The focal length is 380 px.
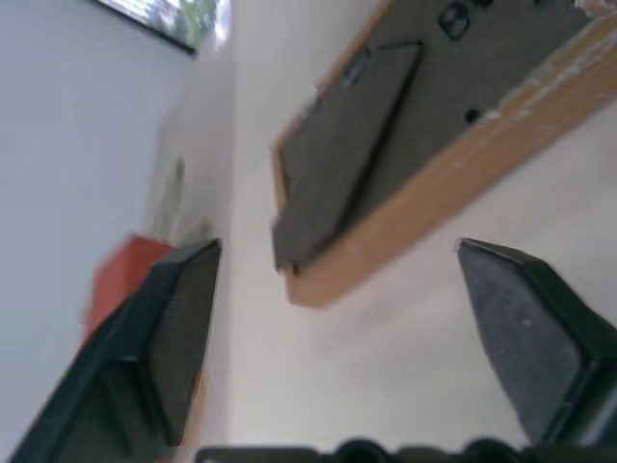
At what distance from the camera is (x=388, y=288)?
171 millimetres

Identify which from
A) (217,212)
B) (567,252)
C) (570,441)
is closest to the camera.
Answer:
(570,441)

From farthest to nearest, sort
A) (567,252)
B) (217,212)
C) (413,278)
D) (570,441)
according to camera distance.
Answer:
(217,212)
(413,278)
(567,252)
(570,441)

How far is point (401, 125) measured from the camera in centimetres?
16.9

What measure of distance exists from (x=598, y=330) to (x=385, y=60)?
16.3cm

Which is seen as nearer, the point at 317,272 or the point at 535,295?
the point at 535,295

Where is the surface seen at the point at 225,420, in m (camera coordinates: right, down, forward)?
(-0.057, 0.128, 0.259)

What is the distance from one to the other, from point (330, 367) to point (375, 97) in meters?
0.13

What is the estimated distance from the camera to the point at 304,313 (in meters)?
0.22

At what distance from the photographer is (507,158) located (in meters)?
0.14

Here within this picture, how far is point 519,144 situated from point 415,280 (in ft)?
0.21

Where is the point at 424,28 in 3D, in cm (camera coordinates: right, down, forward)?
(5.5, -9.6, 17.6)

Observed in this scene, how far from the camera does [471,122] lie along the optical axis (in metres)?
0.14

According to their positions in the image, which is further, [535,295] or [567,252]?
[567,252]

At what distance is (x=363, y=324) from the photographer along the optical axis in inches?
6.97

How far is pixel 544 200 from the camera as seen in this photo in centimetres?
12.2

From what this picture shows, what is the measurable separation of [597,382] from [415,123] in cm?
12.3

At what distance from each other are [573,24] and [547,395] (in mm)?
108

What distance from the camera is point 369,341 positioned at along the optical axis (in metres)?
0.17

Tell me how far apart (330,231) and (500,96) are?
8.8 centimetres

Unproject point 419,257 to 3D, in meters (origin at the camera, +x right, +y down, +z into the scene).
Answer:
(0.048, 0.010, 0.162)

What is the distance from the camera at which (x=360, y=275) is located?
7.37 inches
